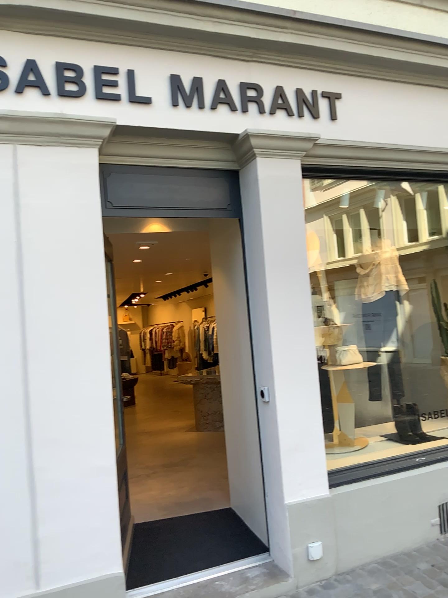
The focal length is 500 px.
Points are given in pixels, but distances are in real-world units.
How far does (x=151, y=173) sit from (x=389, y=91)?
1.78 meters

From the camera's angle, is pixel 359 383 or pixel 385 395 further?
pixel 385 395

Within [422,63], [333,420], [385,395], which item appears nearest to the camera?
[422,63]

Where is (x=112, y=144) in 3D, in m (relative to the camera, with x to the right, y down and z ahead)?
(-0.65, -0.87, 2.85)

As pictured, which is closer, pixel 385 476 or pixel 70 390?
pixel 70 390

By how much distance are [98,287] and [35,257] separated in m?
0.34

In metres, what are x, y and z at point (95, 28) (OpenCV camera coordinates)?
(-0.69, -1.43, 2.64)

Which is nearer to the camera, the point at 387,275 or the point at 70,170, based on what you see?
the point at 70,170

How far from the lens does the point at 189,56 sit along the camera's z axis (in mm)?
2885

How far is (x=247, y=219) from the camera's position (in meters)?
3.19

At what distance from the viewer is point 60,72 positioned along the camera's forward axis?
261 centimetres

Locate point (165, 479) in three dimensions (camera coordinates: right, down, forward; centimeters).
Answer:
(-57, 174, 476)

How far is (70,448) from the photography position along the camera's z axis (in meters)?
2.48

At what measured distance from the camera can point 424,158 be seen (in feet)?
11.6

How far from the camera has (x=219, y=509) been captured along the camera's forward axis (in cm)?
390

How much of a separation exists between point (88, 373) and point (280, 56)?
7.24ft

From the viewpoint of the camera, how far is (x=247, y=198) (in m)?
3.16

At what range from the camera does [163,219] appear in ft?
10.4

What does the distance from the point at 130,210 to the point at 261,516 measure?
208 centimetres

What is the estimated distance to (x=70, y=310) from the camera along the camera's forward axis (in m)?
2.53

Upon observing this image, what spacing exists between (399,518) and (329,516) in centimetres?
55

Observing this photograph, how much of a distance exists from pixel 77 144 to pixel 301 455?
7.08 feet

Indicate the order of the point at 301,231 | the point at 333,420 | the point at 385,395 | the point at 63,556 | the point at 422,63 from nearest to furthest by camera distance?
the point at 63,556 < the point at 301,231 < the point at 422,63 < the point at 333,420 < the point at 385,395
